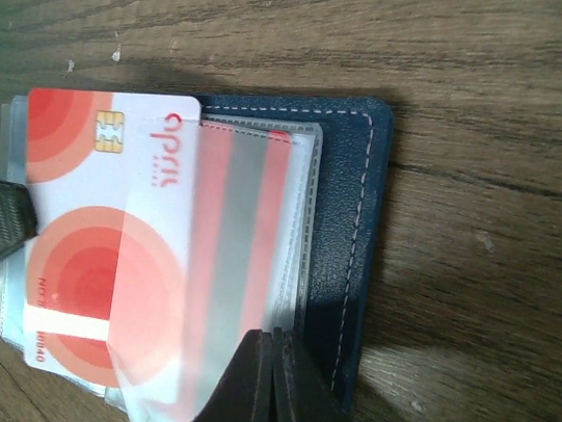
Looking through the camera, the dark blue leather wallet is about 84 mm away.
